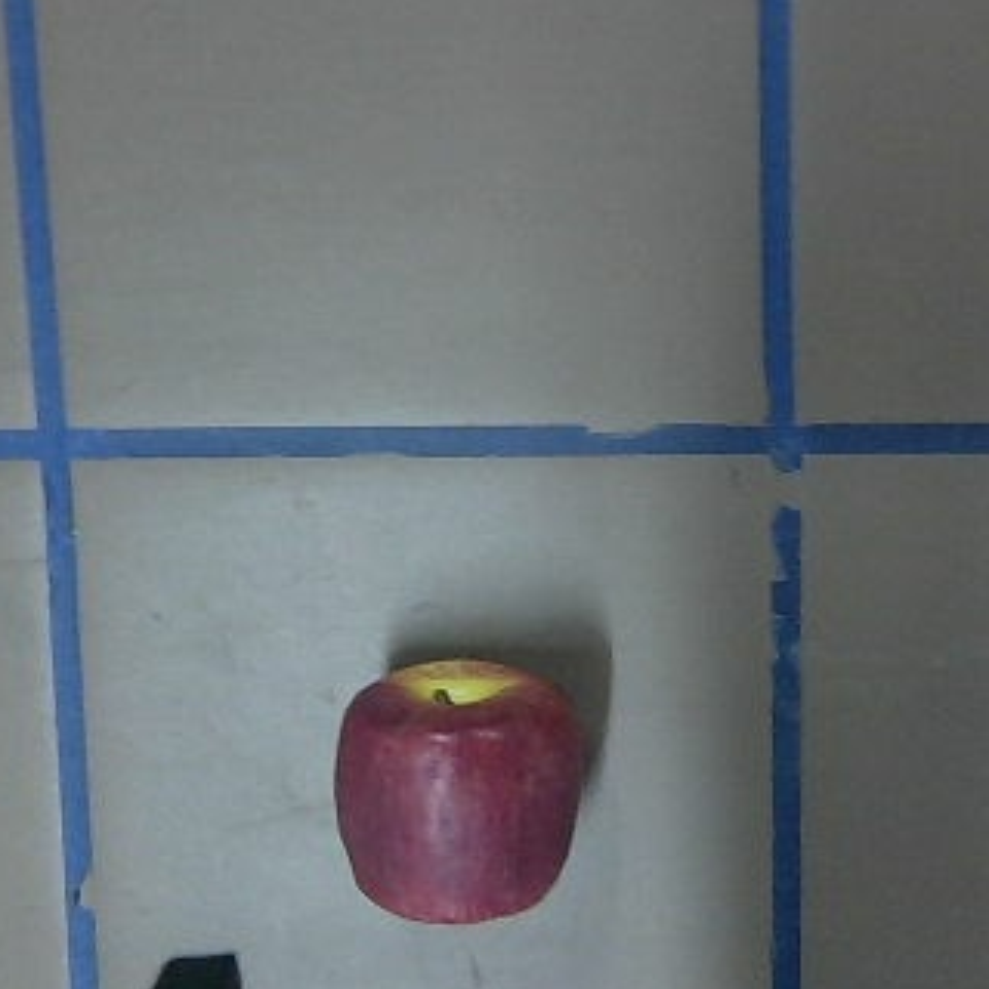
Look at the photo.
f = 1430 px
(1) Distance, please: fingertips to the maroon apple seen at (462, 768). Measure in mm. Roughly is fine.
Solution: 252 mm.
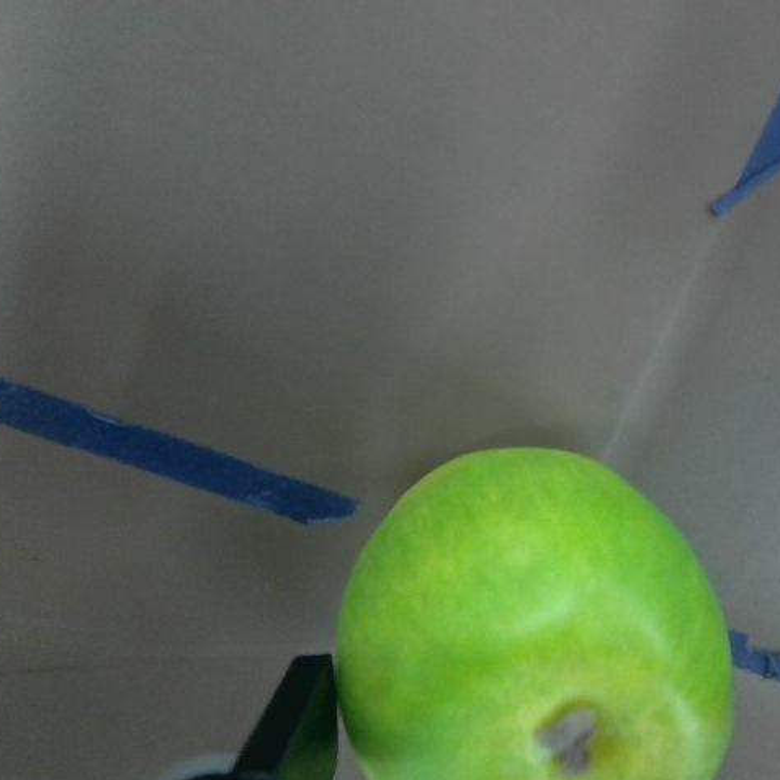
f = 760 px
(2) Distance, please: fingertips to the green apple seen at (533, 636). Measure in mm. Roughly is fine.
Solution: 31 mm.
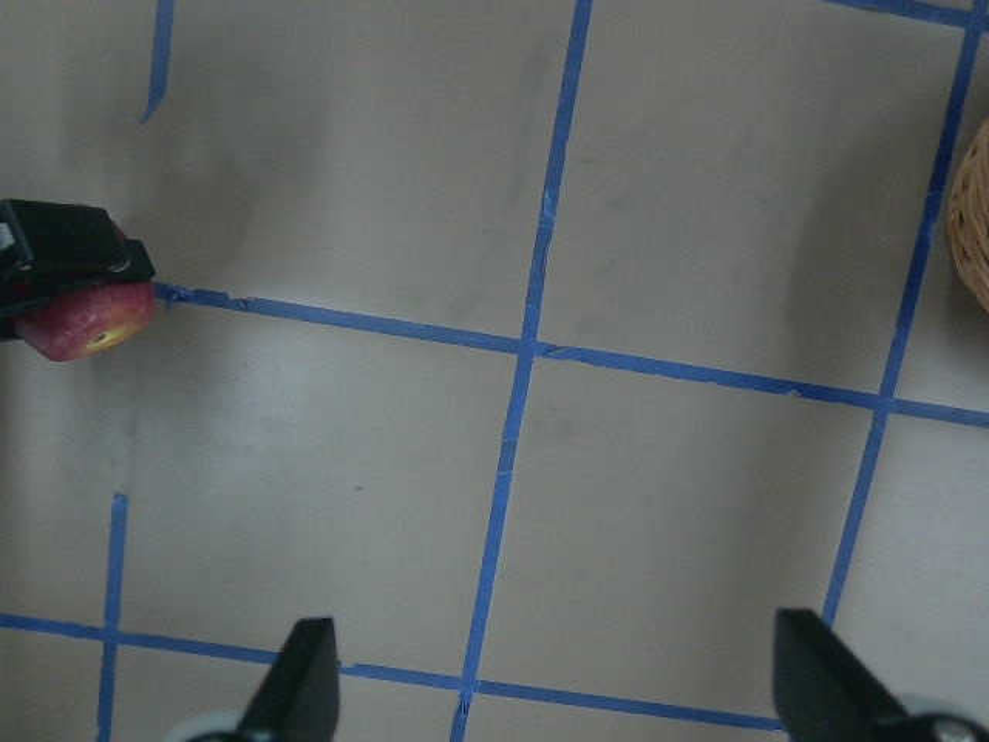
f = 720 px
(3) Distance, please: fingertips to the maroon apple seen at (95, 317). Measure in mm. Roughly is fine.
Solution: 313 mm.
